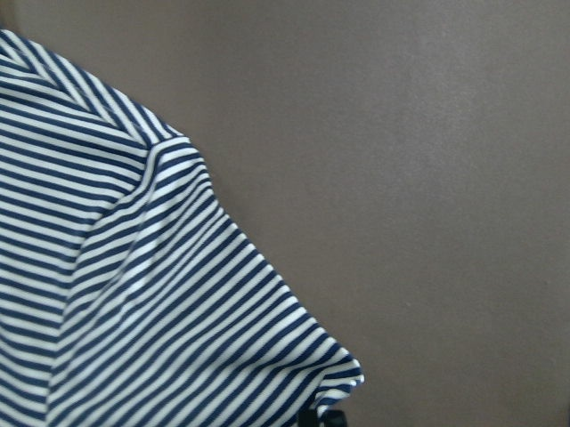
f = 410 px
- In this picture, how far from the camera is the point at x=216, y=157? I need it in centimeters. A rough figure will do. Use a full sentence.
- By my estimate, the point at x=216, y=157 is 20 centimeters from the camera.
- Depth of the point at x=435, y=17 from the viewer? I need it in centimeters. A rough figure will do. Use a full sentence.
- The camera sees the point at x=435, y=17 at a depth of 21 centimeters.
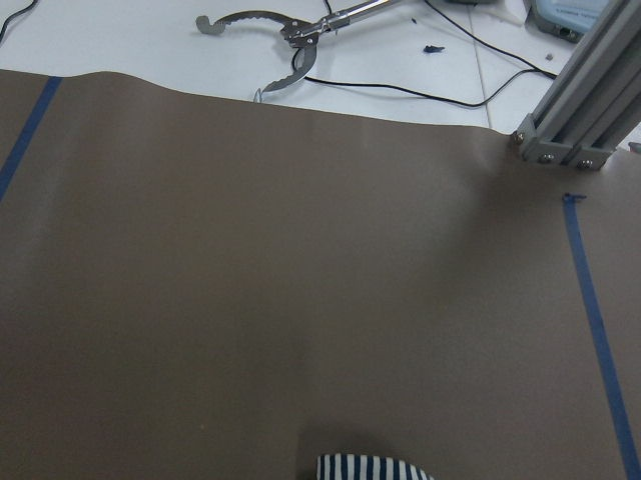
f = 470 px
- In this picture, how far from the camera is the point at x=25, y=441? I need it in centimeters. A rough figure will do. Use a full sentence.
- By my estimate, the point at x=25, y=441 is 23 centimeters from the camera.
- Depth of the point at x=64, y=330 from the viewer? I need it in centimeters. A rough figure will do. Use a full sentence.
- The camera sees the point at x=64, y=330 at a depth of 26 centimeters.
